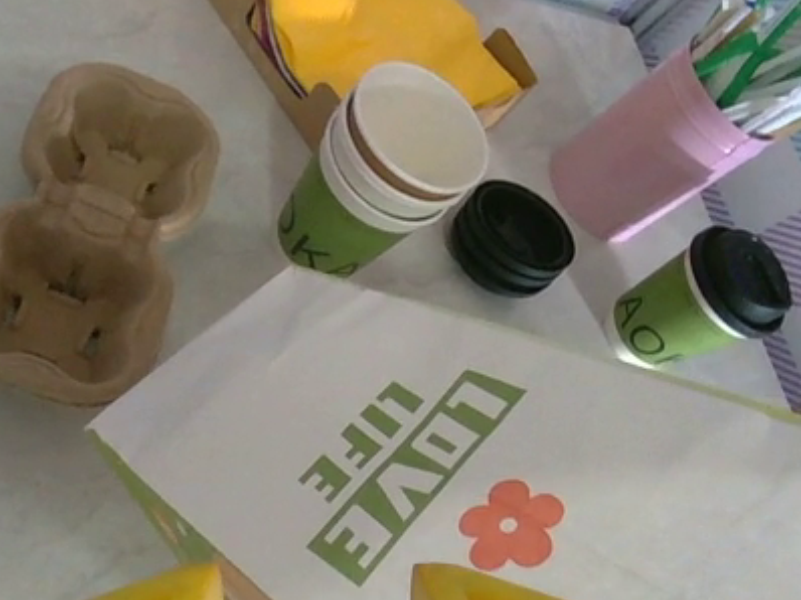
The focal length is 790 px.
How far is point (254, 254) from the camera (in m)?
0.531
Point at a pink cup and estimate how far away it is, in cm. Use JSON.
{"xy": [665, 143], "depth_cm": 61.7}
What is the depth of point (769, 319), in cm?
56.8
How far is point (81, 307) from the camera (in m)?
0.446
